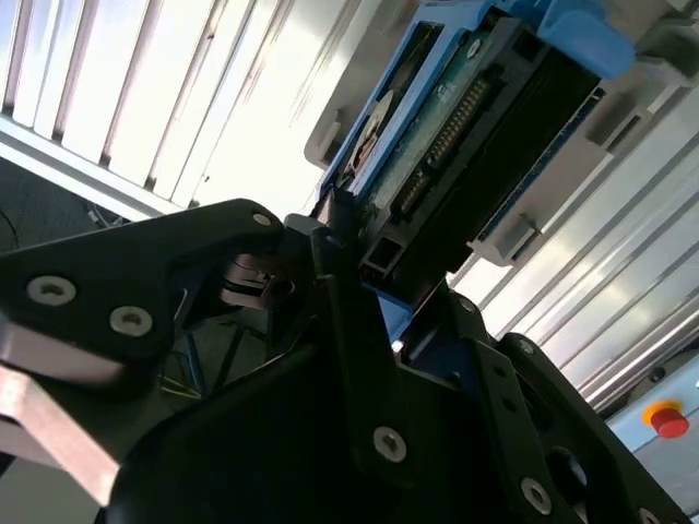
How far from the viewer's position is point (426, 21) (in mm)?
170

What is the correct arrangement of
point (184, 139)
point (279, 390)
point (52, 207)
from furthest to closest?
point (52, 207), point (184, 139), point (279, 390)

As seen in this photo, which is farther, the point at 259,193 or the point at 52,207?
the point at 52,207

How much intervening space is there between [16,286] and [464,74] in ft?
0.343

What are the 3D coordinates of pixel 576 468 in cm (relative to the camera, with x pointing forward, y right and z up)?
(9.7, 5.2, -4.8)

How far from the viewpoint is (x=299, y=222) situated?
0.419 feet

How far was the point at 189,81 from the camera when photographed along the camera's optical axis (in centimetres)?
32.8

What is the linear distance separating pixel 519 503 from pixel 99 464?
64 millimetres

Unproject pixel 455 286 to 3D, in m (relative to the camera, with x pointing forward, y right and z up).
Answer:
(0.410, 0.102, -0.026)

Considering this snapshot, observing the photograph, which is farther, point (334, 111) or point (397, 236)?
point (334, 111)

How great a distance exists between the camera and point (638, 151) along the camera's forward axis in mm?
341

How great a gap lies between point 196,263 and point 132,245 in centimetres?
1.3

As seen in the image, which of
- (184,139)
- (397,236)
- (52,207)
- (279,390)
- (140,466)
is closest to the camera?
(140,466)

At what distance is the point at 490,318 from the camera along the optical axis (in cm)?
42.9

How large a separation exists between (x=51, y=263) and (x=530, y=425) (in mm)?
94

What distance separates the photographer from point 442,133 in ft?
0.356

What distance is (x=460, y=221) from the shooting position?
0.371 feet

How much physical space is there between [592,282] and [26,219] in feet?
5.045

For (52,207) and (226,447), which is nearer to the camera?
(226,447)

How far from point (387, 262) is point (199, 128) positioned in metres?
0.282

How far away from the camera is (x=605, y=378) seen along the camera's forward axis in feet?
1.509

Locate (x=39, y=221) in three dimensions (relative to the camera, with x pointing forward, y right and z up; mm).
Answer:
(1323, -953, 117)

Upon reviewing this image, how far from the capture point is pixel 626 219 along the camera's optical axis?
0.371 metres
